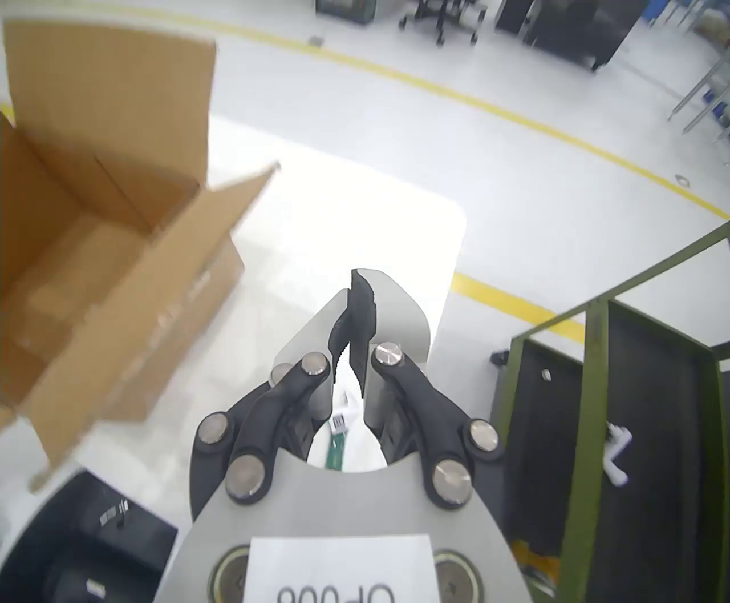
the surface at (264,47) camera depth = 185cm
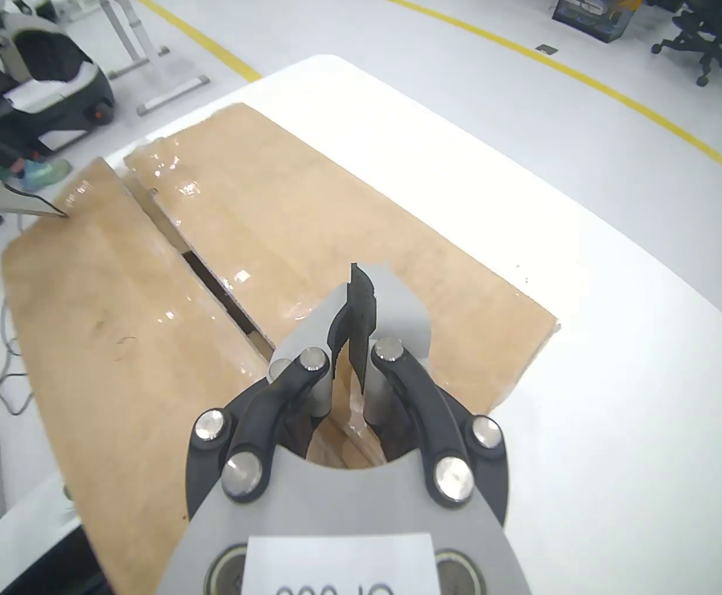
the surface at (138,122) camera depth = 147cm
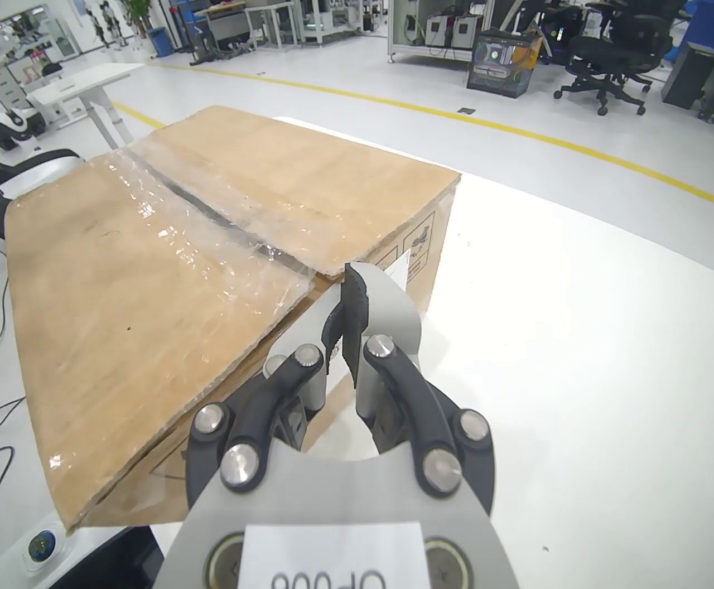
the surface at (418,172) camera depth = 17cm
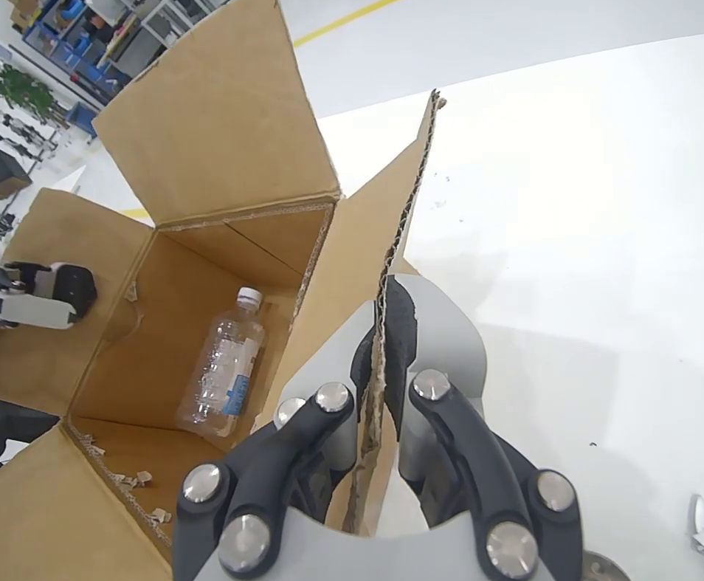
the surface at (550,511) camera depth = 6cm
